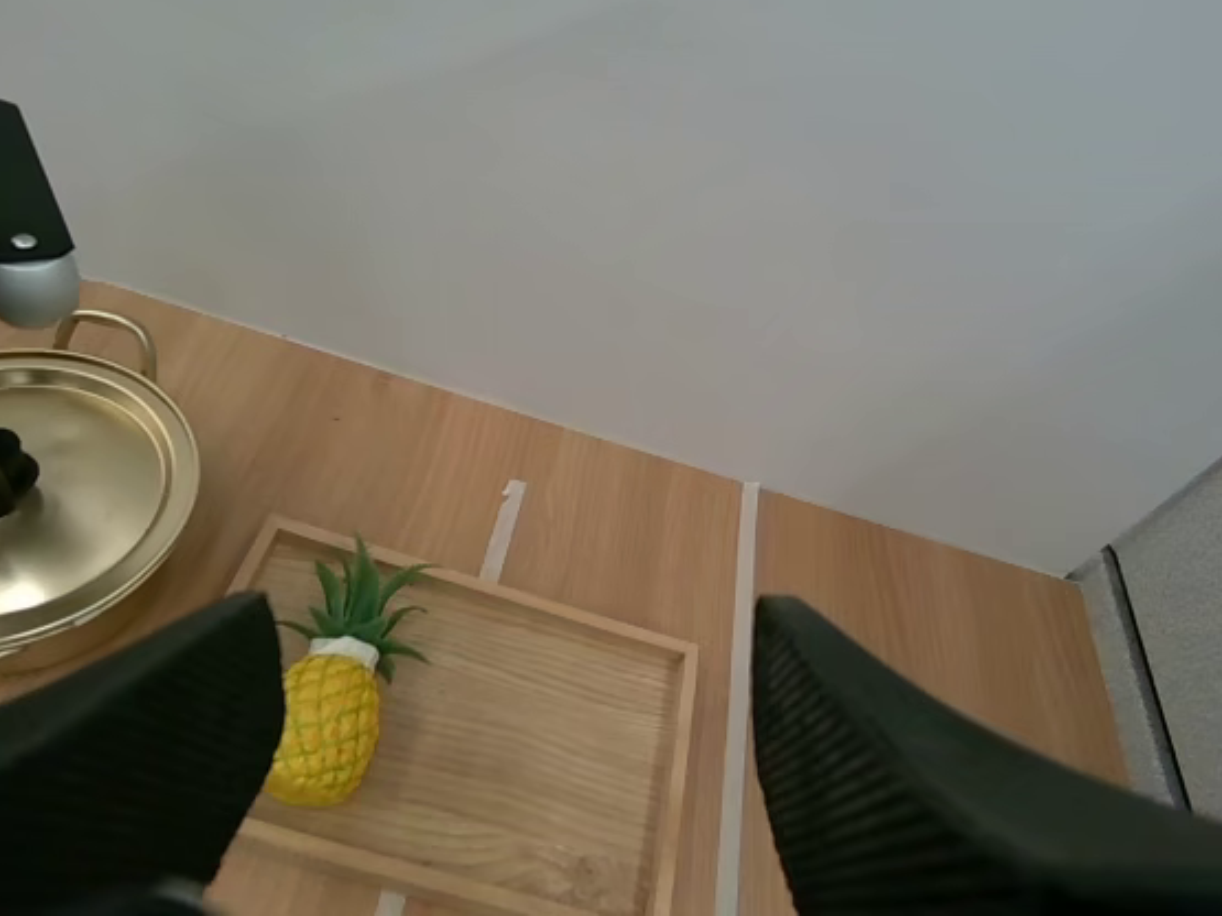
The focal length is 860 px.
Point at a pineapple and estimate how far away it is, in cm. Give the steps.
Location: (331, 685)
Edge pixels: (273, 794), (382, 583)
Apparent span = sqrt((382 - 273)^2 + (794 - 583)^2) = 237 px
Physical span ≈ 10.6 cm
Depth = focal length * physical span / apparent span = 860 * 10.6 / 237 = 38.5 cm
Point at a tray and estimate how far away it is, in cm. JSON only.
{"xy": [522, 793], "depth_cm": 43.7}
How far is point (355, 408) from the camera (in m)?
0.576
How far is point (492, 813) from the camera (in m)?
0.427
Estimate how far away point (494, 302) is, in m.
0.539
